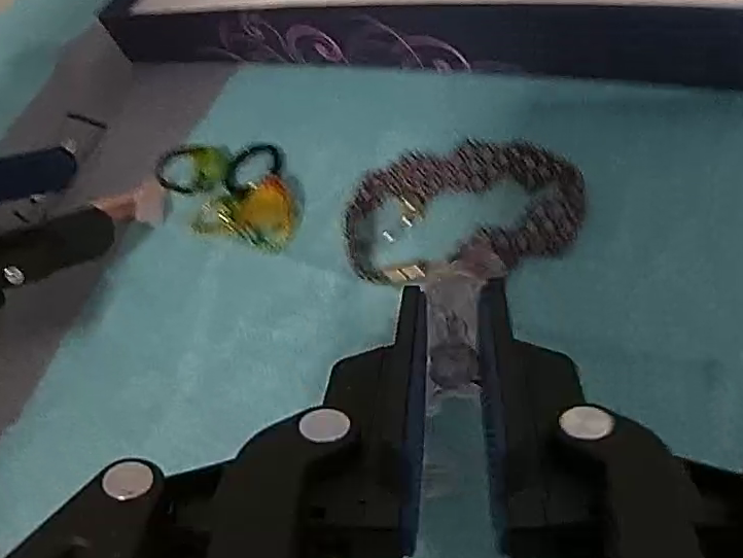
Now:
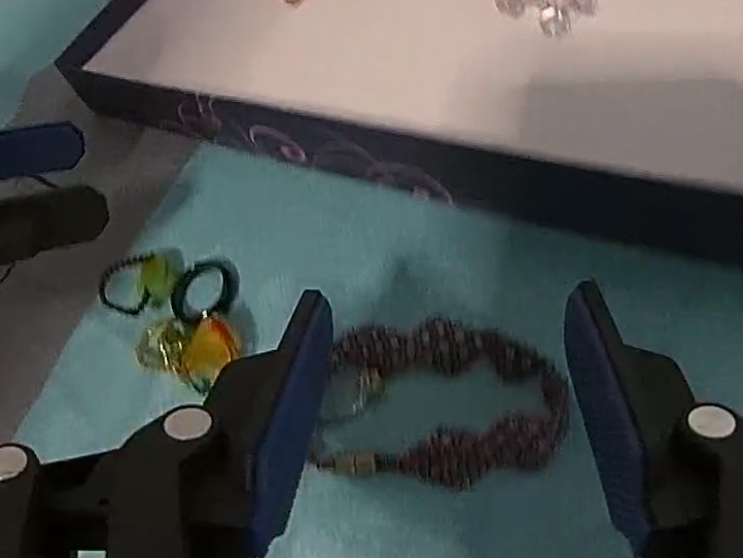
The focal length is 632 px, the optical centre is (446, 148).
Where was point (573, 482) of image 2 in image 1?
[594, 255]
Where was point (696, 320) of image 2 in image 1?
[681, 128]
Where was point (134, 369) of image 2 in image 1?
[190, 238]
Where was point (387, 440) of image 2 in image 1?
[428, 247]
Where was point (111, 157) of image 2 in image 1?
[154, 90]
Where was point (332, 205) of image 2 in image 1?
[365, 88]
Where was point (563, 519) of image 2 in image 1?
[590, 287]
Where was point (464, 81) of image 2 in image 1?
out of view
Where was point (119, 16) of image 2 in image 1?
out of view
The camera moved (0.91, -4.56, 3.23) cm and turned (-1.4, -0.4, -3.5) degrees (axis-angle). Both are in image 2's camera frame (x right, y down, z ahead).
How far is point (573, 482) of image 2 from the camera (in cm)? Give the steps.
Match in image 1: (594, 255)
Lens distortion: too large to triangulate
Depth ≈ 11.9 cm
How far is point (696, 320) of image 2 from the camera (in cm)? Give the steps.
Match in image 1: (681, 128)
Lens distortion: too large to triangulate
Depth ≈ 13.5 cm
